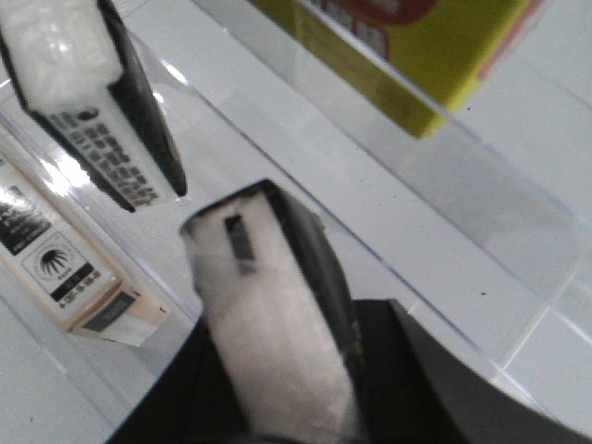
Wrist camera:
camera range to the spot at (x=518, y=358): 238 mm.
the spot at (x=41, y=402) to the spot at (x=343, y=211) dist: 176 mm.
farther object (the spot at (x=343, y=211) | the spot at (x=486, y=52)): The spot at (x=343, y=211).
